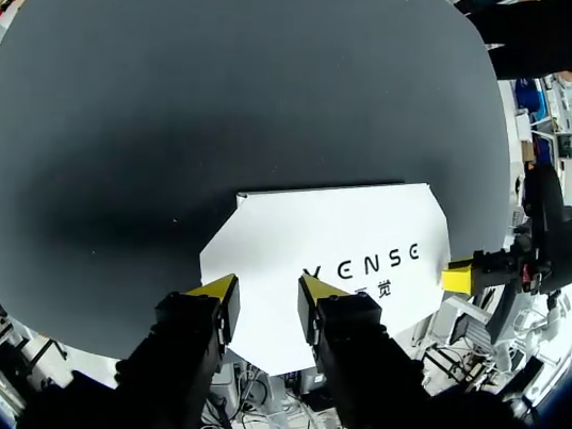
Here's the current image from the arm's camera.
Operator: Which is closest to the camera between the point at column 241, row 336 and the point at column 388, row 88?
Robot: point at column 241, row 336
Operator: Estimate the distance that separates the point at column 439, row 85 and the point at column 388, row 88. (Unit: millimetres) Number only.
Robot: 129
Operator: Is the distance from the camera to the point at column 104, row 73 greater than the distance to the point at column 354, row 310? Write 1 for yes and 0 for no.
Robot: 1
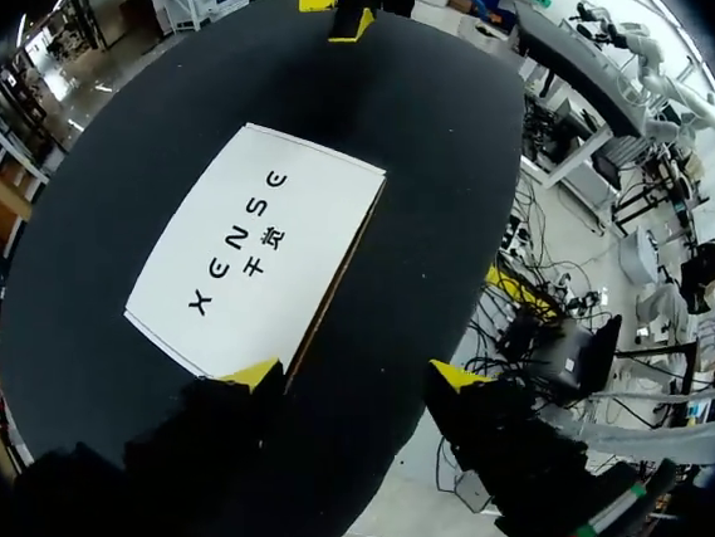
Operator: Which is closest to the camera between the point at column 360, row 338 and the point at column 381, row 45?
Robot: point at column 360, row 338
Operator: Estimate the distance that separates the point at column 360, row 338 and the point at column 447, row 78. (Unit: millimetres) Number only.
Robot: 379
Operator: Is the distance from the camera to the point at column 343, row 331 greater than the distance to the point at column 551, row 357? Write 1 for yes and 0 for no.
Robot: 0
